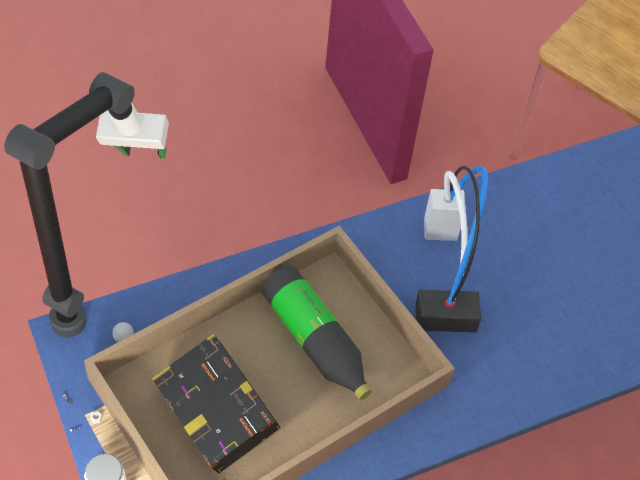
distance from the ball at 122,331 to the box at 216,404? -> about 0.26 m
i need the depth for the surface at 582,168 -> about 2.71 m
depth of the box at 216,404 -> about 2.24 m
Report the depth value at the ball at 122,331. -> about 2.36 m
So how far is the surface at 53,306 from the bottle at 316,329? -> about 0.52 m
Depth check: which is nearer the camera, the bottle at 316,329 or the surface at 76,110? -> the surface at 76,110
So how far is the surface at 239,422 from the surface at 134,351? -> about 0.28 m
